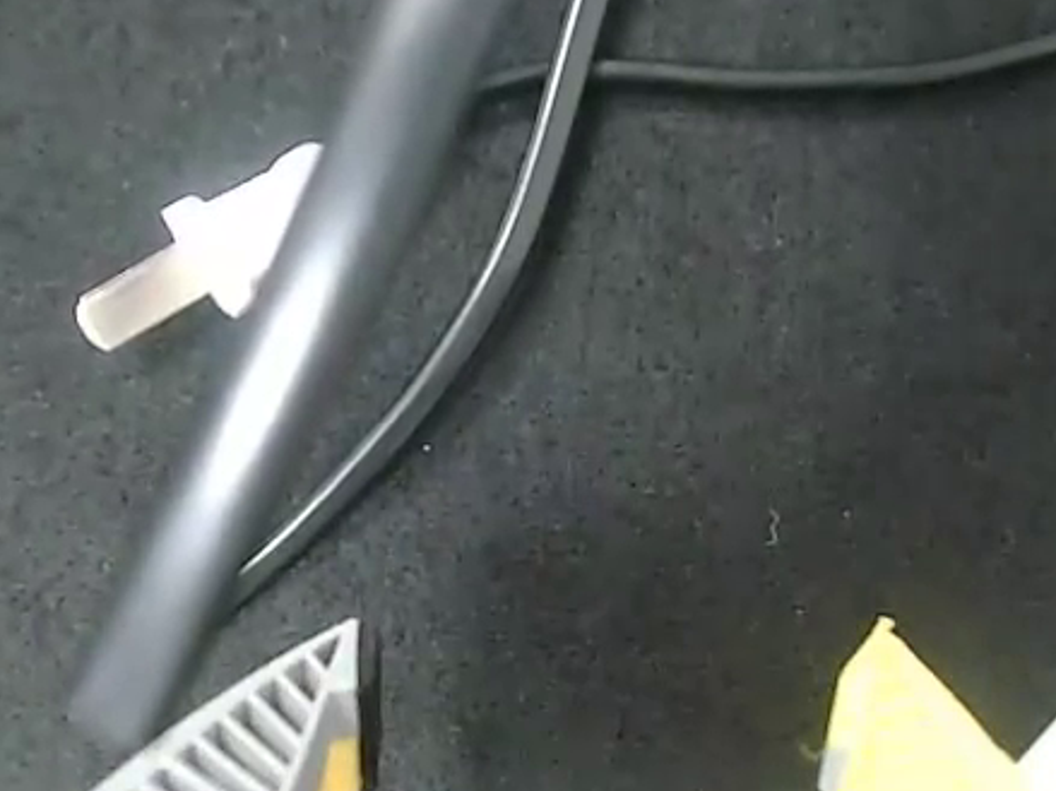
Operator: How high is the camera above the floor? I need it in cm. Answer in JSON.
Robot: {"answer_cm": 14.7}
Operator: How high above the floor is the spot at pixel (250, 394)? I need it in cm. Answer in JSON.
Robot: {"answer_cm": 3.0}
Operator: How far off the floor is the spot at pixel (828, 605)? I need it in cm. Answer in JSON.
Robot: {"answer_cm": 0.0}
